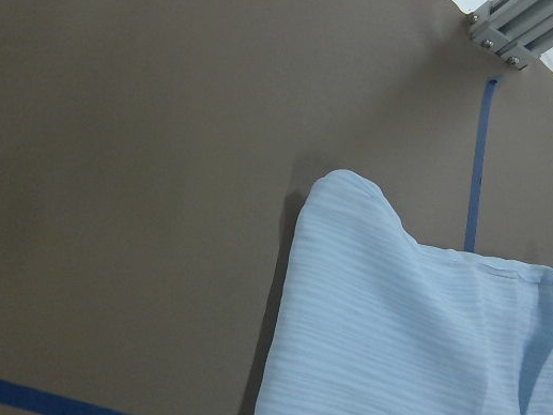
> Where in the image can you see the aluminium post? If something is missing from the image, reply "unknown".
<543, 12>
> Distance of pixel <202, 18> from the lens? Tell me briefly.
I'd estimate 343 mm.
